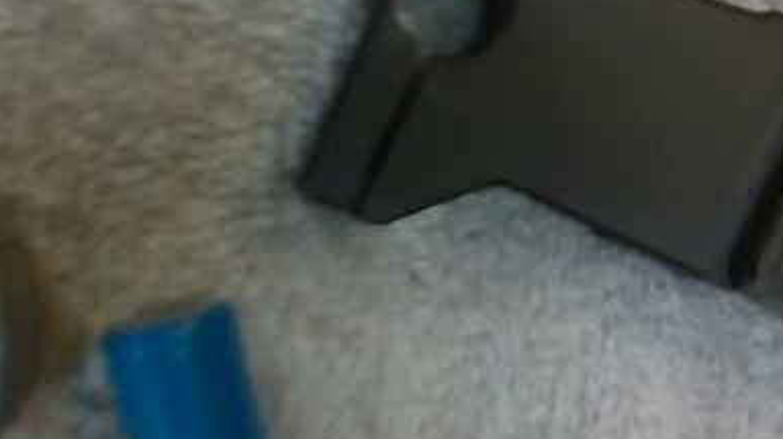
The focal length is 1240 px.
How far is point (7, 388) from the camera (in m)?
0.15
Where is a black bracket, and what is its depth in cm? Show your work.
Pixel: (661, 111)
Edges: (645, 249), (714, 1)
Size in pixels = √((714 − 645)² + (249 − 1)²) = 257 px
Actual size ≈ 3.2 cm
Depth = focal length × actual size ÷ size in pixels = 1240 × 3.2 ÷ 257 = 15.4 cm
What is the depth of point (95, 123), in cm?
16.5
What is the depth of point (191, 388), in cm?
15.5
